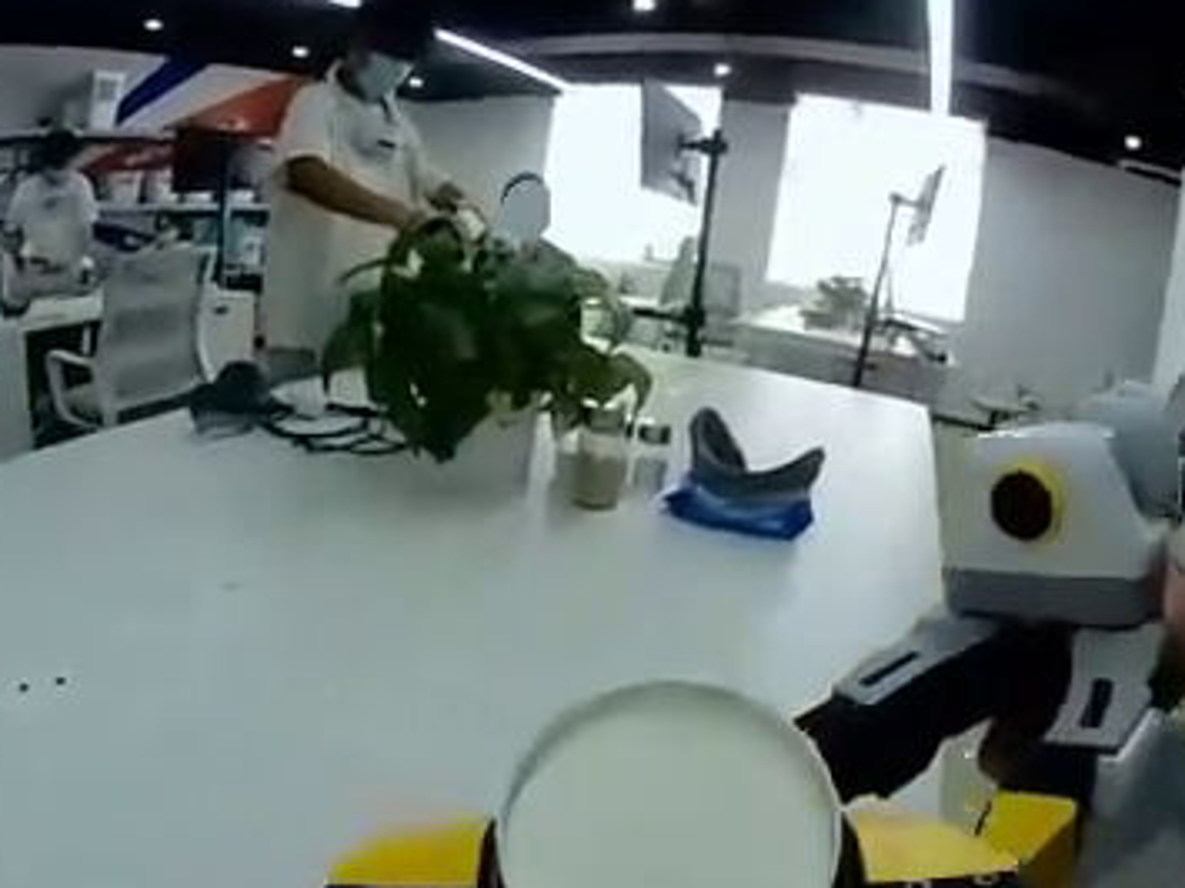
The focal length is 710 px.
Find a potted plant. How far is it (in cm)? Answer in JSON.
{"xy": [462, 332], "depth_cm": 72.2}
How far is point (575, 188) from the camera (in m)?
5.693
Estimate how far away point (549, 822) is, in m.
0.093
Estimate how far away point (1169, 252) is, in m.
4.412
